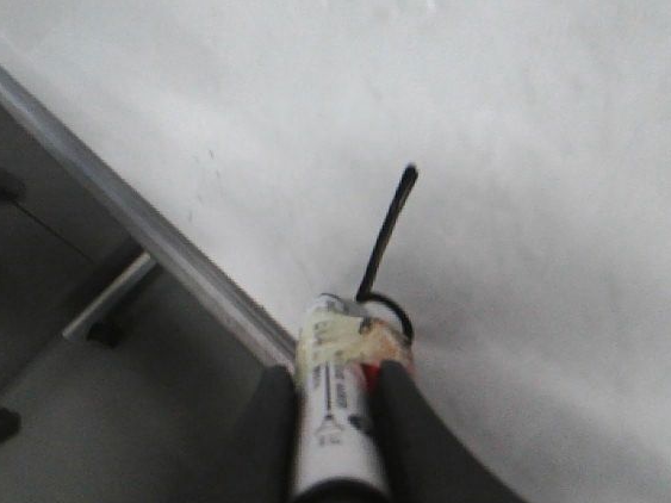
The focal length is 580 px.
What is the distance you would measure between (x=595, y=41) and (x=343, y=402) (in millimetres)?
98

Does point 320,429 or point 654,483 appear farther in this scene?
point 654,483

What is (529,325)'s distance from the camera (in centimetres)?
16.1

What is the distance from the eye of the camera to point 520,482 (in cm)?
17.7

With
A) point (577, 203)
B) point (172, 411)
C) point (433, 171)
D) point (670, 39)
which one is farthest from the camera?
point (172, 411)

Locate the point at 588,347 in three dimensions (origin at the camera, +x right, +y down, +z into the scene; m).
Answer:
(0.066, 0.025, 0.153)

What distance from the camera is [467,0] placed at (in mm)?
147

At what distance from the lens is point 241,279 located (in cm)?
23.3

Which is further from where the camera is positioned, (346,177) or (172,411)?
(172,411)

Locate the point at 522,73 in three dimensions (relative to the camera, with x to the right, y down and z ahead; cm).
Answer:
(4.6, -4.4, 14.4)

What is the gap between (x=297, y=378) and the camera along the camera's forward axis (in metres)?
0.116

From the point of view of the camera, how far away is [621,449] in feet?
0.508

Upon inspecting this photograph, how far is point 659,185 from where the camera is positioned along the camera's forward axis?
132 mm

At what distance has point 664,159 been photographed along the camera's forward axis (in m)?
0.130

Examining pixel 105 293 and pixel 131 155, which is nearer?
pixel 131 155

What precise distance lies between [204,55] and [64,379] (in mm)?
1229

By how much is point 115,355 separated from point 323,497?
1293 millimetres

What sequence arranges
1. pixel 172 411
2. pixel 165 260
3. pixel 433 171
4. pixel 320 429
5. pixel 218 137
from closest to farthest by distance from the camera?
pixel 320 429
pixel 433 171
pixel 218 137
pixel 165 260
pixel 172 411

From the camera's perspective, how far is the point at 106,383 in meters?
1.249

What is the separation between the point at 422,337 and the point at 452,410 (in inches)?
0.98

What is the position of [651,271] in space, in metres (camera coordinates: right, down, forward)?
(0.074, 0.005, 0.138)

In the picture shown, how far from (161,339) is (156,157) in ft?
3.565

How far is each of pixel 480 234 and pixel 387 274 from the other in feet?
0.118
